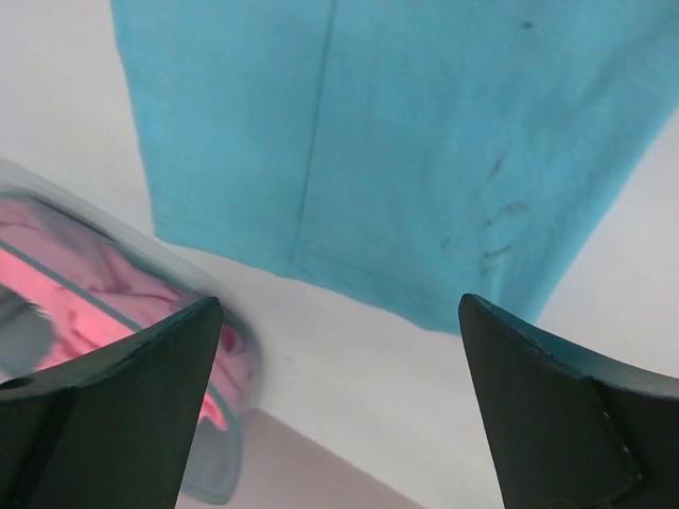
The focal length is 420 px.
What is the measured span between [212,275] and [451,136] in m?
0.217

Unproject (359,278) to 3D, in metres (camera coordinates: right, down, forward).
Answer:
(0.010, 0.013, 0.263)

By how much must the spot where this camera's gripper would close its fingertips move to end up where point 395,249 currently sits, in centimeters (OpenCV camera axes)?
(3.2, -2.2, 9.1)

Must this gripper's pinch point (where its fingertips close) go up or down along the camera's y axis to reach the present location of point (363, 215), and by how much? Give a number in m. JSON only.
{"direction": "up", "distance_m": 0.042}

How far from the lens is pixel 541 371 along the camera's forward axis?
0.090 meters

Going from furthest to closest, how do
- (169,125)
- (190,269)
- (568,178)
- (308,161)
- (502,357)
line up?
(190,269) → (169,125) → (308,161) → (568,178) → (502,357)

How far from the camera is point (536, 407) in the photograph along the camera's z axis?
93mm

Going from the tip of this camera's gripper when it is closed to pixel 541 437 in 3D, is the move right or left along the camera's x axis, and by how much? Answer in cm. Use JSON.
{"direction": "right", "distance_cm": 4.6}

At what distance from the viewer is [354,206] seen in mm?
236

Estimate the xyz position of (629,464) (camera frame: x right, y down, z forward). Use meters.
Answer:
(0.044, 0.032, 0.064)

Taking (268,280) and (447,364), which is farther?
(268,280)

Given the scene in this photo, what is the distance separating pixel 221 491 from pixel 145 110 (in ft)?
1.097

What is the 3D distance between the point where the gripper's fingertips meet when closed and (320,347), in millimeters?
179

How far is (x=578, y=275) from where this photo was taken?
0.669ft

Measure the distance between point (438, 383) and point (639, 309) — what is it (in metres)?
0.132

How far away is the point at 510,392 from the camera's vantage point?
0.106m

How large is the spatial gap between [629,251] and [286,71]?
0.186 meters

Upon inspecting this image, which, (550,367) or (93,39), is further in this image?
(93,39)

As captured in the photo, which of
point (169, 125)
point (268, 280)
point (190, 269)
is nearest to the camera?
point (169, 125)

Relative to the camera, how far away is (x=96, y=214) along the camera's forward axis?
0.353m

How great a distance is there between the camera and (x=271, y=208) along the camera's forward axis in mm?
265

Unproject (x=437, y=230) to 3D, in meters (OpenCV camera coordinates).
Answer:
(0.050, -0.015, 0.222)

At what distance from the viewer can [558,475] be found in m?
0.083

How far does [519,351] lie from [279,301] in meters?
0.231

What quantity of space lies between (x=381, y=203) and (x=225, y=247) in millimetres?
132

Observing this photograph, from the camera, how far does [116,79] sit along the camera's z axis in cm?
26.2

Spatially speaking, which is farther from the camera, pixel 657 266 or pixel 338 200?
pixel 338 200
